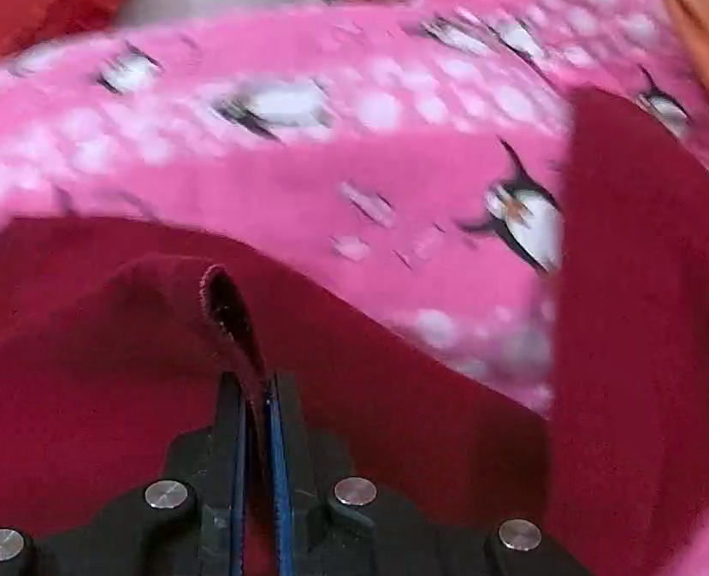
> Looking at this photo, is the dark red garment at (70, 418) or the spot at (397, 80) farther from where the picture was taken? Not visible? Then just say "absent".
The spot at (397, 80)
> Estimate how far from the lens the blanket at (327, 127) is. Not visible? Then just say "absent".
20.9 centimeters
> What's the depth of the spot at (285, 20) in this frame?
28.2 centimeters
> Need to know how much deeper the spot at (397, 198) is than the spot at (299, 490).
12.2 centimeters
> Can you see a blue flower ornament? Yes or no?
No
